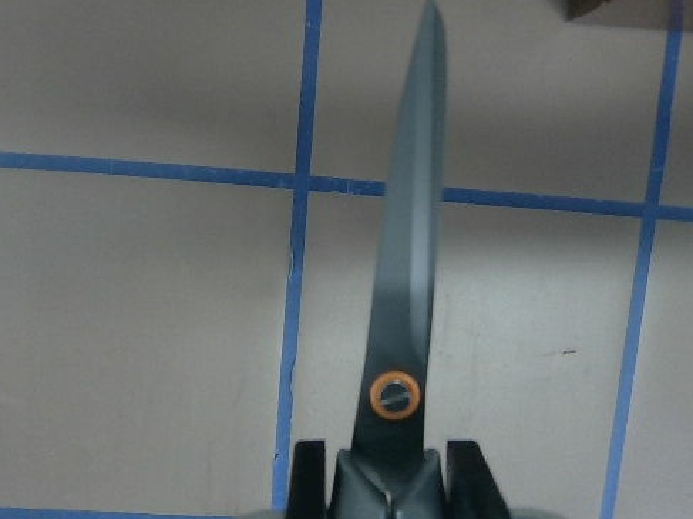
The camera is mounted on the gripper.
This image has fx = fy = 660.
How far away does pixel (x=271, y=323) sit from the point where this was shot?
17.5 inches
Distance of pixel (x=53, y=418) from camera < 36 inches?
yes
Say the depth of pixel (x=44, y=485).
17.8 inches
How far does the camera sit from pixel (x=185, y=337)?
17.4 inches
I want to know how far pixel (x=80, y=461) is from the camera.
17.8 inches
